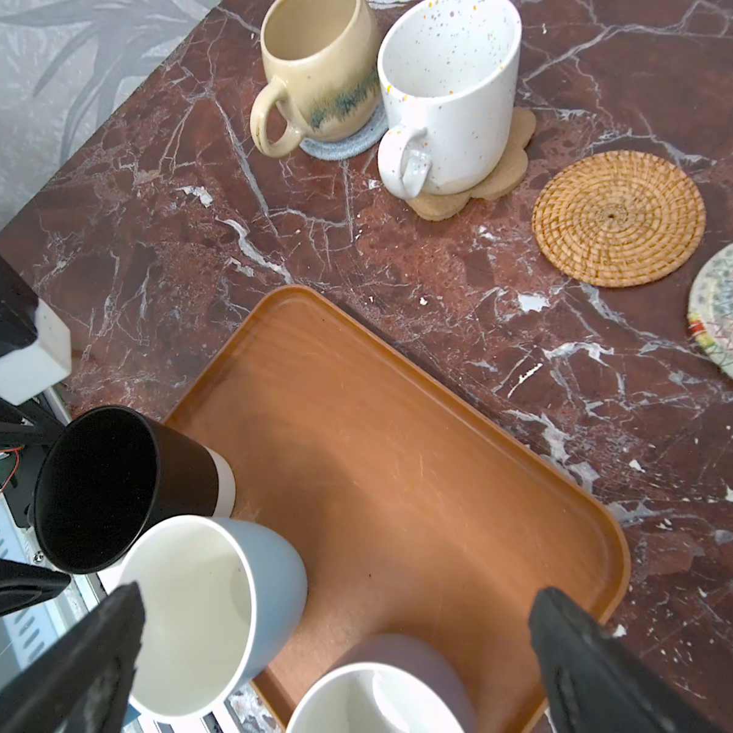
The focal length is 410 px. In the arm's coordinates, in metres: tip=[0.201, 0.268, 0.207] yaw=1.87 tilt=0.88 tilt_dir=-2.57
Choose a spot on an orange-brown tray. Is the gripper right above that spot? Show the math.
Orange-brown tray: pixel (429, 520)
Where the gripper would land: (417, 564)
Gap right in the picture ≈ 0.010 m
Gap up in the picture ≈ 0.024 m
Picture right, in the arm's axes = (cos(yaw), sin(yaw)) = (cos(1.87), sin(1.87)) = (-0.295, 0.956)
Picture up, in the arm's axes = (-sin(yaw), cos(yaw)) = (-0.956, -0.295)
Move = gap right × picture right + gap up × picture up = 0.010 × (-0.295, 0.956) + 0.024 × (-0.956, -0.295) = (-0.026, 0.002) m
Target = tip + move = (0.201, 0.268) + (-0.026, 0.002) = (0.175, 0.270) m
Length of the move = √((-0.026)² + 0.002²) = 0.026 m
Lined up (within 0.02 m)? 0.026 ≥ 0.02, so no
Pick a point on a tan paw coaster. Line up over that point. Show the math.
Tan paw coaster: pixel (433, 207)
Where the gripper would land: (417, 564)
Gap right in the picture ≈ 0.033 m
Gap up in the picture ≈ 0.254 m
Picture right, in the arm's axes = (cos(yaw), sin(yaw)) = (cos(1.87), sin(1.87)) = (-0.295, 0.956)
Picture up, in the arm's axes = (-sin(yaw), cos(yaw)) = (-0.956, -0.295)
Move = gap right × picture right + gap up × picture up = 0.033 × (-0.295, 0.956) + 0.254 × (-0.956, -0.295) = (-0.253, -0.043) m
Target = tip + move = (0.201, 0.268) + (-0.253, -0.043) = (-0.052, 0.225) m
Length of the move = √((-0.253)² + (-0.043)²) = 0.257 m
Lined up before the move (within 0.02 m)? 0.257 ≥ 0.02, so no
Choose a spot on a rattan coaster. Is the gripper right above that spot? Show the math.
Rattan coaster: pixel (620, 207)
Where the gripper would land: (417, 564)
Gap right in the picture ≈ 0.164 m
Gap up in the picture ≈ 0.224 m
Picture right, in the arm's axes = (cos(yaw), sin(yaw)) = (cos(1.87), sin(1.87)) = (-0.295, 0.956)
Picture up, in the arm's axes = (-sin(yaw), cos(yaw)) = (-0.956, -0.295)
Move = gap right × picture right + gap up × picture up = 0.164 × (-0.295, 0.956) + 0.224 × (-0.956, -0.295) = (-0.263, 0.091) m
Target = tip + move = (0.201, 0.268) + (-0.263, 0.091) = (-0.062, 0.359) m
Length of the move = √((-0.263)² + 0.091²) = 0.278 m
Lined up (within 0.02 m)? 0.278 ≥ 0.02, so no
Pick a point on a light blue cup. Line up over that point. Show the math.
Light blue cup: pixel (217, 573)
Where the gripper would land: (417, 564)
Gap right in the picture ≈ -0.128 m
Gap up in the picture ≈ -0.005 m
Picture right, in the arm's axes = (cos(yaw), sin(yaw)) = (cos(1.87), sin(1.87)) = (-0.295, 0.956)
Picture up, in the arm's axes = (-sin(yaw), cos(yaw)) = (-0.956, -0.295)
Move = gap right × picture right + gap up × picture up = -0.128 × (-0.295, 0.956) + (-0.005) × (-0.956, -0.295) = (0.043, -0.121) m
Target = tip + move = (0.201, 0.268) + (0.043, -0.121) = (0.244, 0.147) m
Length of the move = √(0.043² + (-0.121)²) = 0.128 m
Lined up before the move (within 0.02 m)? 0.128 ≥ 0.02, so no
